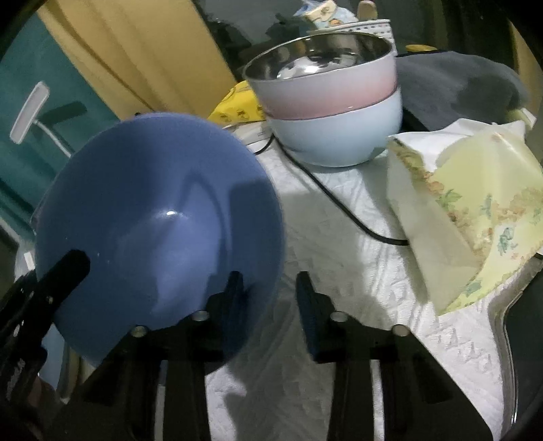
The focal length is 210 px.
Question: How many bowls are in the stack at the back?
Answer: There are two bowls in the stack.

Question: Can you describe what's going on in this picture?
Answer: A tilted blue bowl is up close on the left, by the black gripper parts, above a pale speckled surface. Behind it, a pinkish bowl sits in a light blue one, with a dark cable running nearby. A yellow floral-patterned packet or bag stands on the right, and the background is cluttered with fabric and other items.

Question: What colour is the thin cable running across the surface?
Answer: The cable is black.

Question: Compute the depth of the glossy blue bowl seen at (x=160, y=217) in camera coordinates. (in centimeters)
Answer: Depth: 15.1 cm.

